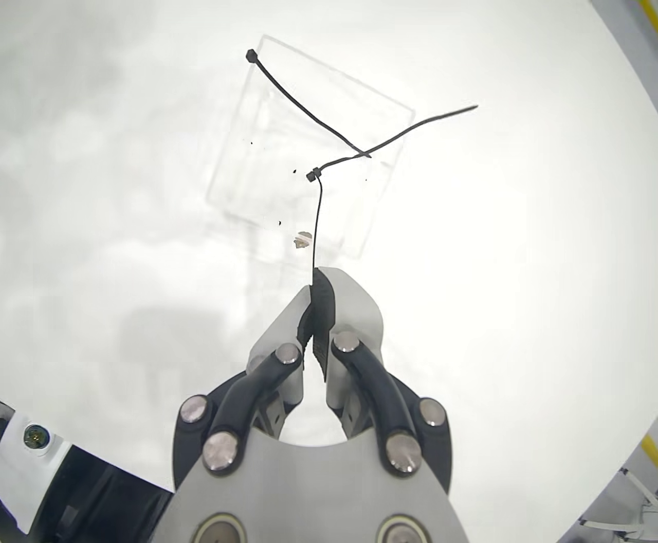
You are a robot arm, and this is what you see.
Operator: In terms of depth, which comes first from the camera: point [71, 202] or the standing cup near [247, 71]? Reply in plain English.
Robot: I don't see a standing cup.
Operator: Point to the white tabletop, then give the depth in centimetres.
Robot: [513, 256], 21.9 cm
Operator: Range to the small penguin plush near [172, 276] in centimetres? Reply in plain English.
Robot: I don't see a small penguin plush.
